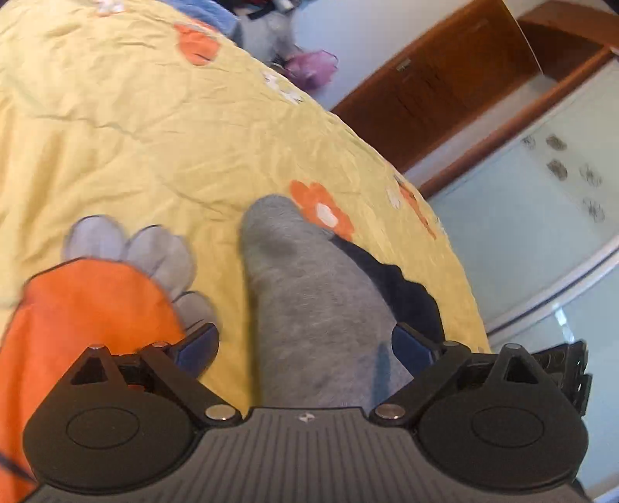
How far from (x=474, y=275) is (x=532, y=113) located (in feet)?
3.086

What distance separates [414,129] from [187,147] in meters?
2.595

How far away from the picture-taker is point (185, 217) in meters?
0.162

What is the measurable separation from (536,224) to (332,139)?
990 mm

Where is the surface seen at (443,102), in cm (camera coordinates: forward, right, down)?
(207.9, 120.5, -135.7)

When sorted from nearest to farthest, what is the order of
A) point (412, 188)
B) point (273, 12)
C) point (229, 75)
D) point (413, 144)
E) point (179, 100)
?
1. point (179, 100)
2. point (229, 75)
3. point (412, 188)
4. point (273, 12)
5. point (413, 144)

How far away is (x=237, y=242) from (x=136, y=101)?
0.471ft

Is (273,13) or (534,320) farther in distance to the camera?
(273,13)

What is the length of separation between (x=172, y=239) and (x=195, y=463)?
0.125 meters

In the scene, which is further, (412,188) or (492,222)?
(492,222)

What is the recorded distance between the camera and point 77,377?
2.51 inches

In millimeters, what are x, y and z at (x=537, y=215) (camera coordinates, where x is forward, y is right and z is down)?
(903, 947, -173)

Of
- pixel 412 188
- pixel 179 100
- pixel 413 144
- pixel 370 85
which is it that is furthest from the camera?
pixel 413 144

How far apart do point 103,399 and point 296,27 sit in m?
2.373

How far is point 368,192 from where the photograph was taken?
43.7 cm

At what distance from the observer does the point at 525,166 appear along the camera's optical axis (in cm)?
102.8

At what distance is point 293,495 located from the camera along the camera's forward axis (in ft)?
0.120

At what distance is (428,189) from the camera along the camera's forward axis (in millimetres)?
1431

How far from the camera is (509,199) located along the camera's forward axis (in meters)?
1.056

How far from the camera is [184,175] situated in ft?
0.592

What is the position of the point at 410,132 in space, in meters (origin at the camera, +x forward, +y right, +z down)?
(2.340, 0.940, -1.135)

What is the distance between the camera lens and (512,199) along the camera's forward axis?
3.404 ft

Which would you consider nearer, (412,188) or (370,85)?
(412,188)
